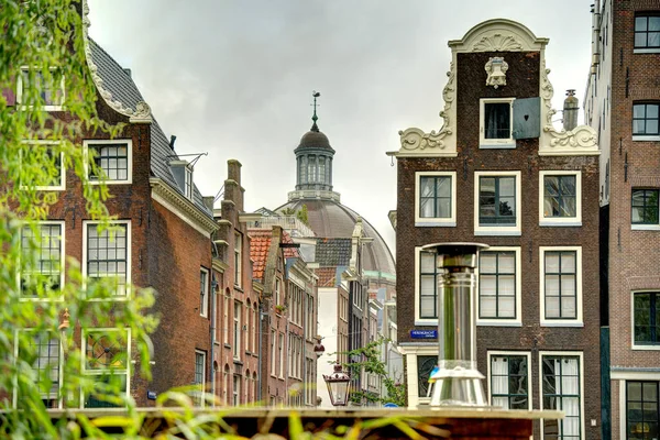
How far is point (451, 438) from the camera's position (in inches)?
539

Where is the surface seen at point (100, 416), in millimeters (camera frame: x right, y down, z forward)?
(-2120, 1815, 12414)

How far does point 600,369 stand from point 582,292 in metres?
2.14

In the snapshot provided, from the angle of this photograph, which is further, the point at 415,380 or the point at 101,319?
the point at 415,380

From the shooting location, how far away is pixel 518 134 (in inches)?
1465

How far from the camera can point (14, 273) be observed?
1080cm

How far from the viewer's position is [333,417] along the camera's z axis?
12938mm

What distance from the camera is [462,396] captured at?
16.7m

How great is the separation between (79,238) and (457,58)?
11.7m

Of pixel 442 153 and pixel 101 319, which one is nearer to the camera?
pixel 101 319

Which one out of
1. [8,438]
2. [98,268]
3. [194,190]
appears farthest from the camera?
[194,190]

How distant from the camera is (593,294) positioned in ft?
120

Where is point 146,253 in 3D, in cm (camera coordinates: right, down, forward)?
(-483, 88, 3541)

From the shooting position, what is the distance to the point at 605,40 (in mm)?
40656

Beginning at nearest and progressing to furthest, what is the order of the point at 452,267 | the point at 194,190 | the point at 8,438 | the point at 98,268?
the point at 8,438 → the point at 452,267 → the point at 98,268 → the point at 194,190

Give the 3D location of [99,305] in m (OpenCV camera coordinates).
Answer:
(-1.69, 0.63, 9.88)

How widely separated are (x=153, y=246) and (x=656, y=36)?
1532 centimetres

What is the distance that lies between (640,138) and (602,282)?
13.8 ft

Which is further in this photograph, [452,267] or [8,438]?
[452,267]

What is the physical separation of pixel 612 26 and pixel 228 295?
16.0 m

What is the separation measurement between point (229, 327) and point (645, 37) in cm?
1715

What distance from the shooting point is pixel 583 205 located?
3706 cm

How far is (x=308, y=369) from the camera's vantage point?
2621 inches
